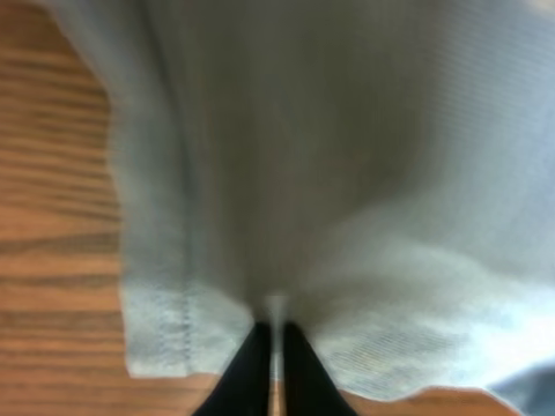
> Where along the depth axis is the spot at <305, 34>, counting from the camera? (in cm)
5.8 cm
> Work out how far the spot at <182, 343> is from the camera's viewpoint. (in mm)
94 mm
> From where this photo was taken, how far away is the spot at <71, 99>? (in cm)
6.8 cm
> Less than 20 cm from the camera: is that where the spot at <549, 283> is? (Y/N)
Y
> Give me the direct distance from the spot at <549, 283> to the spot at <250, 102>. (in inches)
2.9 in
